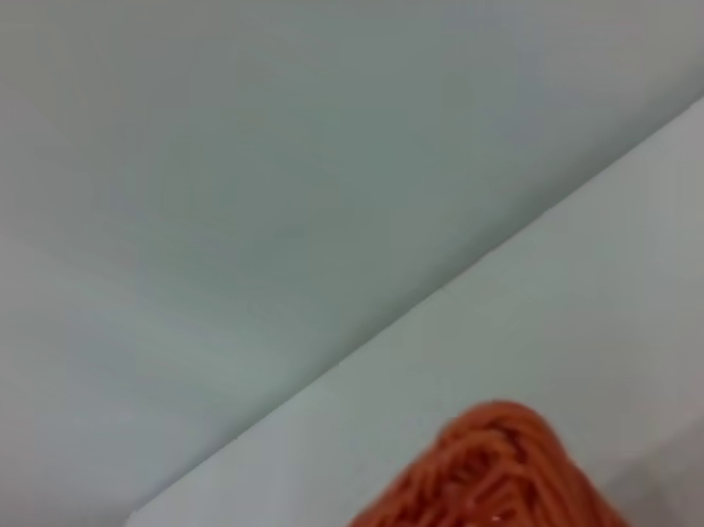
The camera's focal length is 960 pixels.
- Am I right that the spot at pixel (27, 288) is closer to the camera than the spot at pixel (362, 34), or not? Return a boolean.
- False
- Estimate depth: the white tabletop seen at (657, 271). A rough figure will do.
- 35 cm
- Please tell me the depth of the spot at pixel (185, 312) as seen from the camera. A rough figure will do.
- 53 cm
